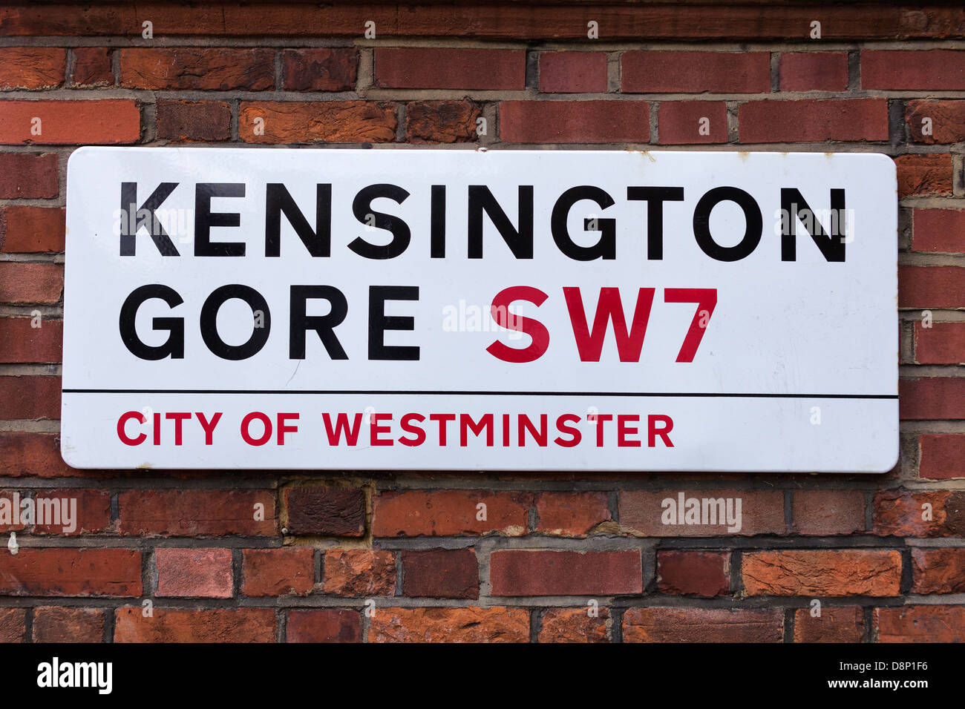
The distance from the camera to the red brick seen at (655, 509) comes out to 108.8 cm.
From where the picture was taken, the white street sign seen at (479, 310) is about 106.1 cm away.
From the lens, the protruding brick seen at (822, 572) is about 108.4 cm away.
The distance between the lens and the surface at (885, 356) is 106.1 cm.
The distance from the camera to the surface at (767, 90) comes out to 109.3 cm.
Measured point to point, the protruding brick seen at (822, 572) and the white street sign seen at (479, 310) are 58.8 cm apart.
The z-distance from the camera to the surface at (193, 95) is 109.3 cm.
